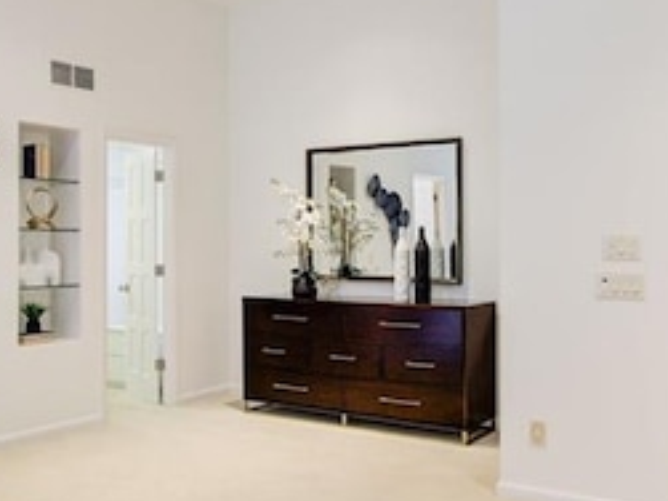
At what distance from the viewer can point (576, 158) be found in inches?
147

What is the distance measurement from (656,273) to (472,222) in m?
2.11

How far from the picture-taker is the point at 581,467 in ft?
12.3

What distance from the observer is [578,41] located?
3.71 m

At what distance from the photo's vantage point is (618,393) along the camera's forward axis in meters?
3.65

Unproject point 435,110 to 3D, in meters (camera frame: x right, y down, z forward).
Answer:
(0.73, -1.01, 5.68)

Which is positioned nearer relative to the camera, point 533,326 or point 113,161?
point 533,326

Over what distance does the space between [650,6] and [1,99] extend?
3828 mm

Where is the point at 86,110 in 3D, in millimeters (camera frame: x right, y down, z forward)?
(-1732, -982, 5574)

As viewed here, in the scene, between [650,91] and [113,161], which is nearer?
[650,91]

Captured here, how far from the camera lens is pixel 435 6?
5.65m

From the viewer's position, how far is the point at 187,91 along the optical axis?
6.32 m

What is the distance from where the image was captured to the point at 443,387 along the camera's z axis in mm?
5042

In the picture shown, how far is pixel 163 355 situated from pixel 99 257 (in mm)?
1031

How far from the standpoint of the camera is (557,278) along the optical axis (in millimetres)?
3808

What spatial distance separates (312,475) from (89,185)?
262 centimetres

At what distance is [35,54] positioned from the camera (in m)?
5.22

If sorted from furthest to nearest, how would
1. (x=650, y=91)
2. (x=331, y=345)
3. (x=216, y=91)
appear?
(x=216, y=91) → (x=331, y=345) → (x=650, y=91)

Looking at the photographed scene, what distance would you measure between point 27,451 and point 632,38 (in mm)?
4112

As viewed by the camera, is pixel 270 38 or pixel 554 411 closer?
pixel 554 411

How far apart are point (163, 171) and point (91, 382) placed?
5.54 feet

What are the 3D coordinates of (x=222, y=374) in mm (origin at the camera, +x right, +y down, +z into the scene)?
(-929, 1030, 6673)

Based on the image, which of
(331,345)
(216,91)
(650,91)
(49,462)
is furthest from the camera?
(216,91)
